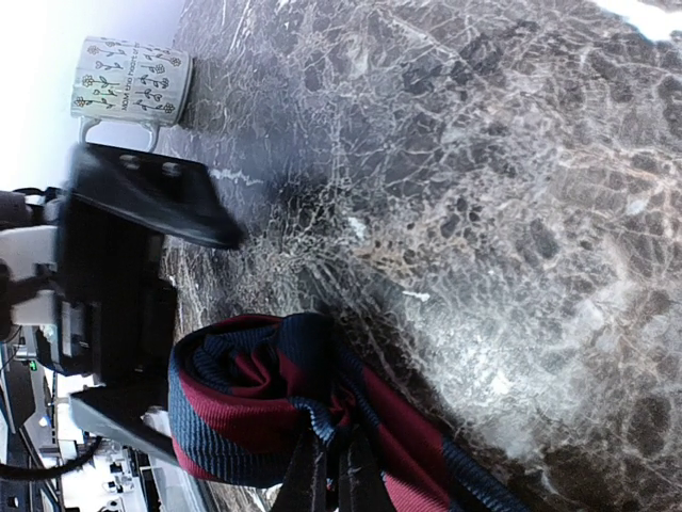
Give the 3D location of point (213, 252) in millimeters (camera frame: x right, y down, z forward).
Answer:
(-73, -3, 219)

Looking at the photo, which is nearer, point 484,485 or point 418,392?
point 484,485

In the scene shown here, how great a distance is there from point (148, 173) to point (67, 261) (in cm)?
5.3

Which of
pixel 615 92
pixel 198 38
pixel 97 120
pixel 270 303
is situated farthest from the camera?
pixel 198 38

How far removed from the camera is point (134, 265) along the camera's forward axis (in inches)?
6.49

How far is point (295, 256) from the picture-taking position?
134 mm

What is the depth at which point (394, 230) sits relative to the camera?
0.304 feet

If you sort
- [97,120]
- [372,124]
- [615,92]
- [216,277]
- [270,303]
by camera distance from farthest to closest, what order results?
[97,120]
[216,277]
[270,303]
[372,124]
[615,92]

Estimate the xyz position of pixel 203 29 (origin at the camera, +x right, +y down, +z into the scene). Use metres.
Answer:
(-0.134, -0.238, 0.315)

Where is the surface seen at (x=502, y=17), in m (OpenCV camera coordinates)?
(0.038, -0.053, 0.063)

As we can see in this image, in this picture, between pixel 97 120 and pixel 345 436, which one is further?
pixel 97 120

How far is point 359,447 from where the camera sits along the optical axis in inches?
3.09

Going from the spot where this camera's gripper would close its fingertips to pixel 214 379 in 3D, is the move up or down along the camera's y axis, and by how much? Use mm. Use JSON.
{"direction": "up", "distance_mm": 18}

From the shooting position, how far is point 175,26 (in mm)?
529

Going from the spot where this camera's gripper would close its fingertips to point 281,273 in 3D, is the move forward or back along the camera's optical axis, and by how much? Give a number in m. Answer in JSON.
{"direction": "forward", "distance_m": 0.049}

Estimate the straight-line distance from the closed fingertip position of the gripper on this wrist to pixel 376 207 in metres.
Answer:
0.067

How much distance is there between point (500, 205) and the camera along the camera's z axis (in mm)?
68

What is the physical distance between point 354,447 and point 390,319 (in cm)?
3.4

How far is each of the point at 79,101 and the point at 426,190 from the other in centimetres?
34.5

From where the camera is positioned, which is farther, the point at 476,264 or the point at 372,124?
the point at 372,124

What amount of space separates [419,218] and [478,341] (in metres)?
0.032

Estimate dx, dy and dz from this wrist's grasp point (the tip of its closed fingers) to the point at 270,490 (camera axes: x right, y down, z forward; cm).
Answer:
(-3.1, 6.3, 6.0)

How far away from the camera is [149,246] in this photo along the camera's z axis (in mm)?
172

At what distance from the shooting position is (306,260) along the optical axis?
0.128 meters

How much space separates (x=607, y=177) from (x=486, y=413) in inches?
2.05

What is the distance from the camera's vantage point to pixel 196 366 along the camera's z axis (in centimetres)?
9.6
